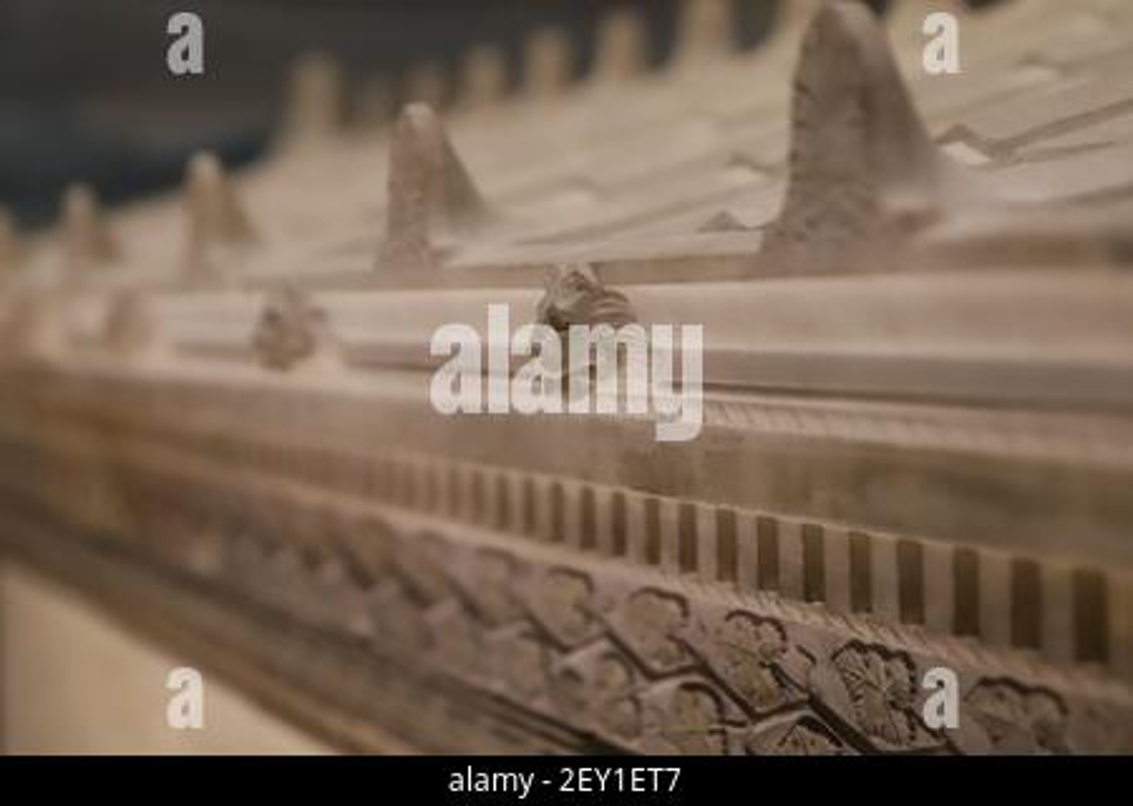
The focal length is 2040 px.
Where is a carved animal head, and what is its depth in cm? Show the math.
Location: (582, 300)
Edges: (545, 295), (633, 313)
Size in the image = sqrt((633 - 545)^2 + (313 - 295)^2) = 90 px
True size: about 6.0 cm
Depth = focal length * true size / size in the image = 2040 * 6.0 / 90 = 136.0 cm
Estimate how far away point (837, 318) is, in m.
1.21
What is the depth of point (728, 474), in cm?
130.2
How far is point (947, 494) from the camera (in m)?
1.17
